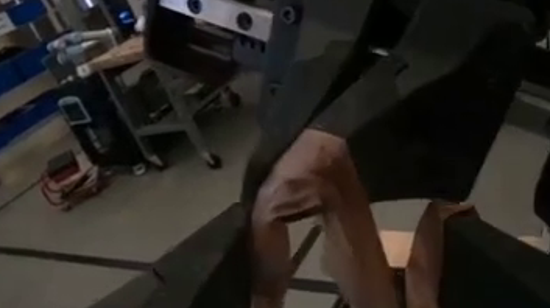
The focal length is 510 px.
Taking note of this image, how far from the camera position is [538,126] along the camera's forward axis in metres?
0.148

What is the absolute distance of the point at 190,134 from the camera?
3704 mm

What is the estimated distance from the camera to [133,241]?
332.7 cm

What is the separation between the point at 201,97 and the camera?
13.455 feet

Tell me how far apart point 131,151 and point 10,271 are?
1.241 metres

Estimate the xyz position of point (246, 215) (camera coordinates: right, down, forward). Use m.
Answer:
(-0.006, 0.013, 0.106)

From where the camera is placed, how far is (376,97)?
12.3cm

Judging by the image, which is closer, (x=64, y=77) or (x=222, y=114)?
(x=64, y=77)

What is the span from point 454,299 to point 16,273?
397.2cm

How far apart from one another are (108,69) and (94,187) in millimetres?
1054

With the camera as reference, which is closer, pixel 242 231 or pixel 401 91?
pixel 242 231

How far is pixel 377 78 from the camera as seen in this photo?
0.412ft

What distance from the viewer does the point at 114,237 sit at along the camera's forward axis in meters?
3.495

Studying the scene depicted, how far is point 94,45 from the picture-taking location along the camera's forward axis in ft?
13.079

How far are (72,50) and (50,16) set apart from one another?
2.157m

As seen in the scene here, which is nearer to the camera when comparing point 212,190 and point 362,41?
point 362,41

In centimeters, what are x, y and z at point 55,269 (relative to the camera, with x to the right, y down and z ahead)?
(-143.2, 75.6, 338.3)

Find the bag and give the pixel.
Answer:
(329,227)
